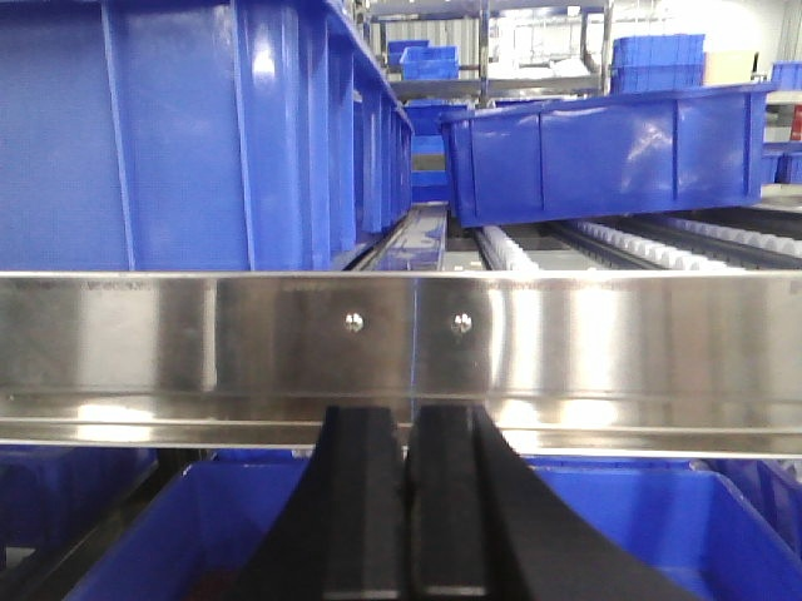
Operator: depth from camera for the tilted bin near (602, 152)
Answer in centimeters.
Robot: ~89.8 centimeters
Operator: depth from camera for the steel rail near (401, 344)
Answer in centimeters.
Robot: ~32.3 centimeters
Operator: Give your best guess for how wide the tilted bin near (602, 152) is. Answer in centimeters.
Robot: ~17.0 centimeters
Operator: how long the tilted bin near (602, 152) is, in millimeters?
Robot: ~444 millimeters
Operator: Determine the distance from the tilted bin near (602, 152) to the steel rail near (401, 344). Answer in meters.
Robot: ~0.681 meters
